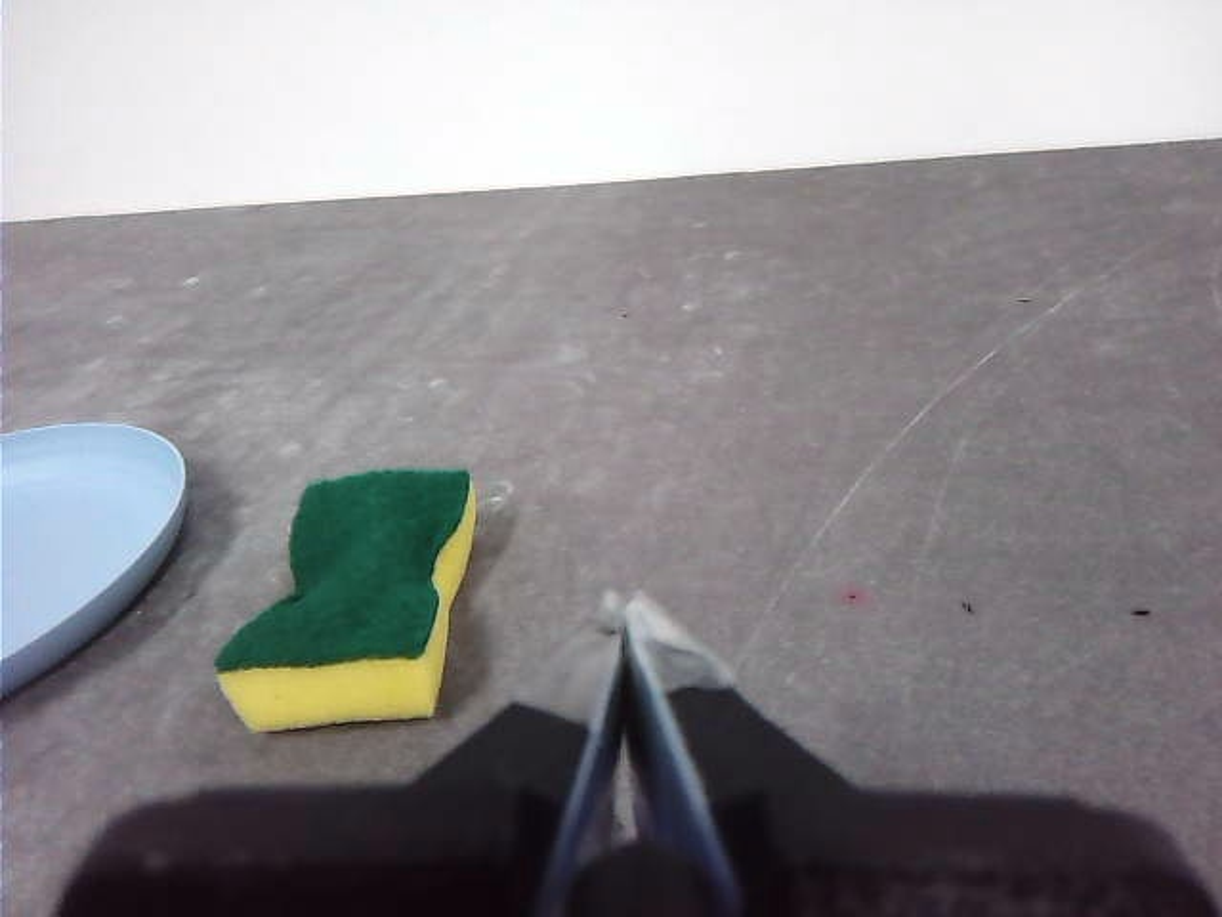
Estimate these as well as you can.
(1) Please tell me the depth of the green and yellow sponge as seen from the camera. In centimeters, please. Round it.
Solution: It's roughly 30 centimetres from the lens.
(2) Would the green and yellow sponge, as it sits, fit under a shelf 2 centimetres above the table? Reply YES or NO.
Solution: NO
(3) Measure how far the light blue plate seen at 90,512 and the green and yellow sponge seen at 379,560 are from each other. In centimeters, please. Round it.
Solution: They're about 19 centimetres apart.
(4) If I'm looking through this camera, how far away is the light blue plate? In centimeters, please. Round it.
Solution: Roughly 40 centimetres.
